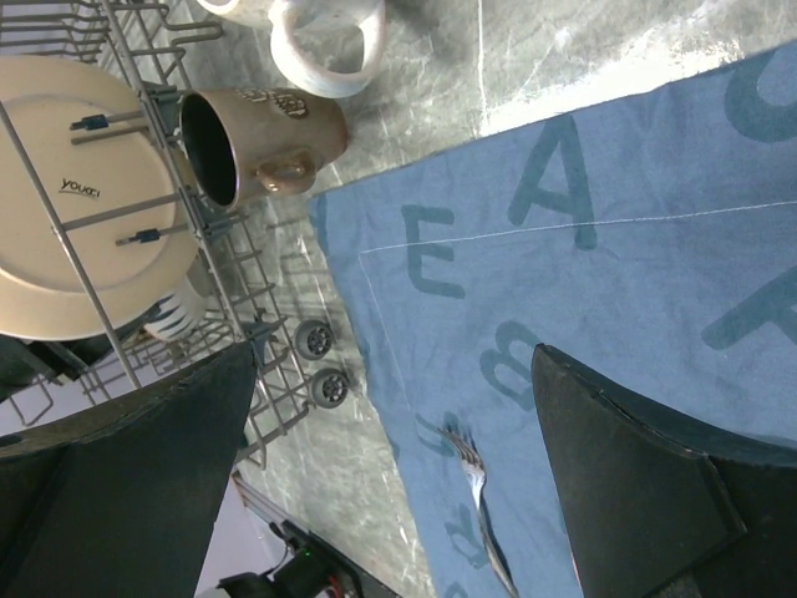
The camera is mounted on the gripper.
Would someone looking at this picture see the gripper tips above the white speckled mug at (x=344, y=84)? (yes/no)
no
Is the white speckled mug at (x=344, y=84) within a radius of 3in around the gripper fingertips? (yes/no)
no
